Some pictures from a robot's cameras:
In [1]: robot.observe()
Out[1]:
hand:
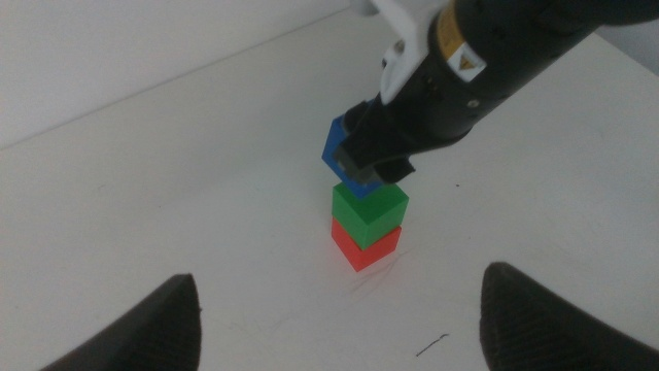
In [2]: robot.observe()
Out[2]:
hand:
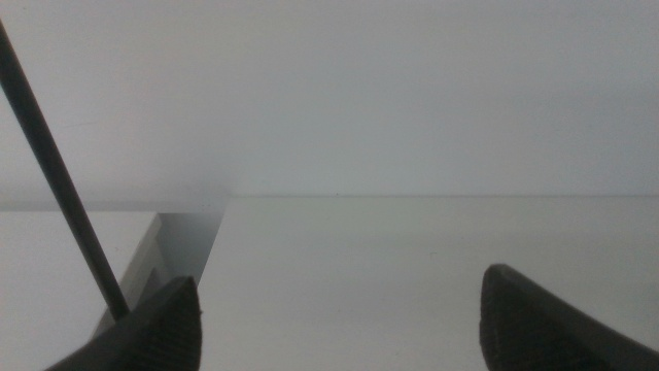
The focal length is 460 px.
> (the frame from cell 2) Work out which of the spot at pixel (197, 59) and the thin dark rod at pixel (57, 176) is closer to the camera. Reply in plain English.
Out of the spot at pixel (197, 59) and the thin dark rod at pixel (57, 176), closest to the camera is the thin dark rod at pixel (57, 176).
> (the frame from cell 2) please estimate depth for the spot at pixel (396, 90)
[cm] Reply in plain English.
Along the camera's viewing axis, the spot at pixel (396, 90) is 60.4 centimeters out.
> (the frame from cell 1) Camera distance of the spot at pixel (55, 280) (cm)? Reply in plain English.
The distance from the camera to the spot at pixel (55, 280) is 49.2 centimeters.
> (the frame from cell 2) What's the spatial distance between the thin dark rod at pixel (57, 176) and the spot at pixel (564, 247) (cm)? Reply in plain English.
The thin dark rod at pixel (57, 176) and the spot at pixel (564, 247) are 55.3 centimeters apart.
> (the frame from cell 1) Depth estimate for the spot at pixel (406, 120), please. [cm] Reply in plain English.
The distance between the lens and the spot at pixel (406, 120) is 27.5 centimeters.
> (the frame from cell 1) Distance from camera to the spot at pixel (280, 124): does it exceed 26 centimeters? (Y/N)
Y.
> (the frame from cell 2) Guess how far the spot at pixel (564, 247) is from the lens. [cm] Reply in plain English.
The spot at pixel (564, 247) lies at roughly 58.6 centimeters from the camera.
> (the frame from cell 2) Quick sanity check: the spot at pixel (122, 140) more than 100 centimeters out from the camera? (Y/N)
N.
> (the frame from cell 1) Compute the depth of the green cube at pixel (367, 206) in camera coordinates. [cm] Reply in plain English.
The distance from the camera to the green cube at pixel (367, 206) is 40.9 centimeters.
